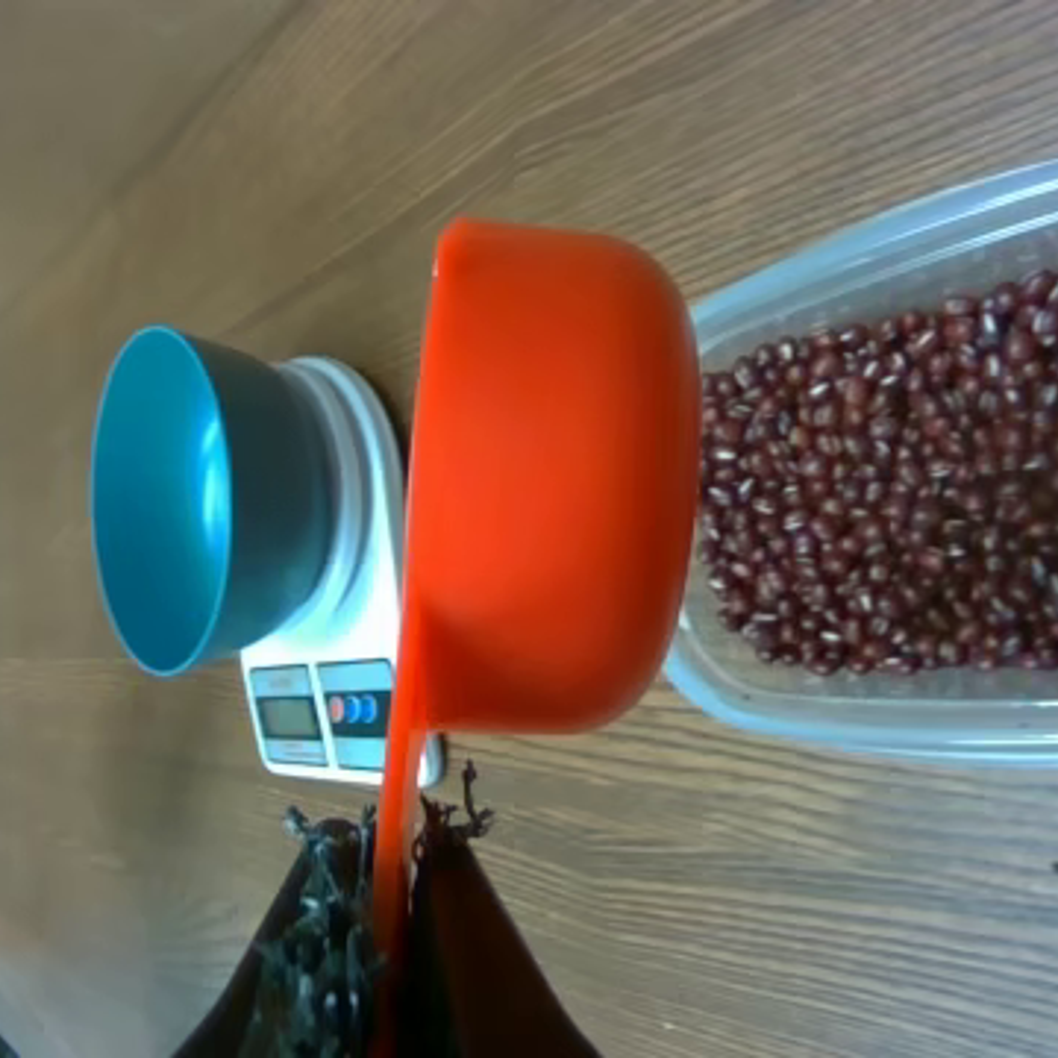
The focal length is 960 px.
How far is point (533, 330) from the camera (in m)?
0.090
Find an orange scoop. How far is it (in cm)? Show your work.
Position in the image: (553, 468)
Edges: (404, 596), (673, 620)
Size in the image = sqrt((673 - 404)^2 + (620 - 596)^2) = 270 px
Physical size: about 2.6 cm
Distance from the camera = focal length * physical size / size in the image = 960 * 2.6 / 270 = 9.2 cm
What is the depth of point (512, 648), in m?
0.088
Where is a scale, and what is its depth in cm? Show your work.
Position in the image: (318, 665)
Edges: (305, 777), (350, 371)
Size in the image = sqrt((350 - 305)^2 + (777 - 371)^2) = 408 px
Physical size: about 21.8 cm
Distance from the camera = focal length * physical size / size in the image = 960 * 21.8 / 408 = 51.3 cm
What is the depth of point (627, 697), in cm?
9.4
